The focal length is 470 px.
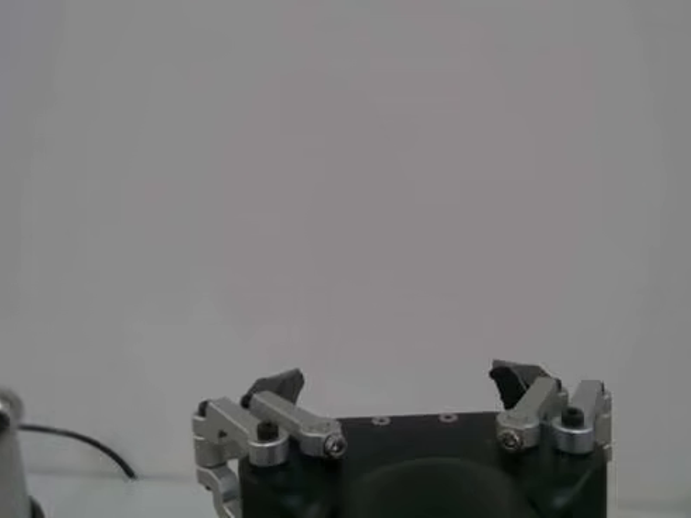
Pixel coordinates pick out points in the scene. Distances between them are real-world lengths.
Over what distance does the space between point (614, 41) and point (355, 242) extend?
29.0 centimetres

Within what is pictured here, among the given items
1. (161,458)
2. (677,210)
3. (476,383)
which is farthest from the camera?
(161,458)

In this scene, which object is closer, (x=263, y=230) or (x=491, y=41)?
(x=491, y=41)

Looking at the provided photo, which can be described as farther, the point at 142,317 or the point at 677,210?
the point at 142,317

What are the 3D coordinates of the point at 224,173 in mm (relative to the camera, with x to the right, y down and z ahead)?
(-126, -89, 498)

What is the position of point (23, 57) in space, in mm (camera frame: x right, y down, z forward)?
(-363, -227, 546)

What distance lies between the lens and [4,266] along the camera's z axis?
60.8 cm

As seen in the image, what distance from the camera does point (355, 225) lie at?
470 millimetres

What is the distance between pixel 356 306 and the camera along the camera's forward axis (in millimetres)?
487

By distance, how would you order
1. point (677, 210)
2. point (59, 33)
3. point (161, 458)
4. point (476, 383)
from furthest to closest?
point (161, 458)
point (59, 33)
point (476, 383)
point (677, 210)

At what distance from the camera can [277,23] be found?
0.453 meters

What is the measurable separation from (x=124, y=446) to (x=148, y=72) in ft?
1.488

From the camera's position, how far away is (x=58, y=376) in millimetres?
614

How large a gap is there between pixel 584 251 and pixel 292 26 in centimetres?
34.9

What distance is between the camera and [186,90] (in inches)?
19.36

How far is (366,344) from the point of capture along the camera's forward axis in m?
0.493

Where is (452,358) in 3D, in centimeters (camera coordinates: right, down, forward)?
(11.1, 10.2, 47.1)

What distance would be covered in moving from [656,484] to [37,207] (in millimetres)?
750

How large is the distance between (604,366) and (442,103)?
29.6 cm

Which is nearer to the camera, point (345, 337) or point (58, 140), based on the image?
point (345, 337)

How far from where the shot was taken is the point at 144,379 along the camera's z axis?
580 mm

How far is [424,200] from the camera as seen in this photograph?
447 millimetres

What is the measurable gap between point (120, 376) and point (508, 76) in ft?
1.824
